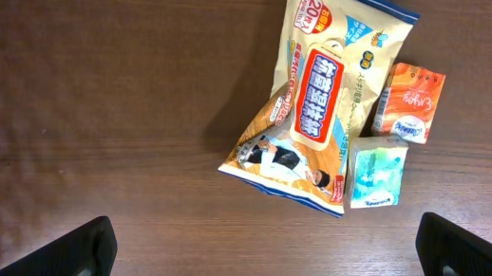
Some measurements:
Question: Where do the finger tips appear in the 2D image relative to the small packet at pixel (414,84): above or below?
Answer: below

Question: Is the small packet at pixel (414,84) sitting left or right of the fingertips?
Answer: right

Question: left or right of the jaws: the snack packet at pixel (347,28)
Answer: right

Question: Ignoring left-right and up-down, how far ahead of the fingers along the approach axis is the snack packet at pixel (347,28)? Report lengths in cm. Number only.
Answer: 24.0

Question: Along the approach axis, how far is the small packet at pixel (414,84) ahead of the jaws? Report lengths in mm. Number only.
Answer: 228

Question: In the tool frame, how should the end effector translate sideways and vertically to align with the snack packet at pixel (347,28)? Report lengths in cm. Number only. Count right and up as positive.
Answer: (7.7, 2.3)

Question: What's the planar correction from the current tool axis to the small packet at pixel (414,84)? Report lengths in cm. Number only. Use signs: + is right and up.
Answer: (14.9, -3.1)

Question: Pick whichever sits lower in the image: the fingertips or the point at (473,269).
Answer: the point at (473,269)

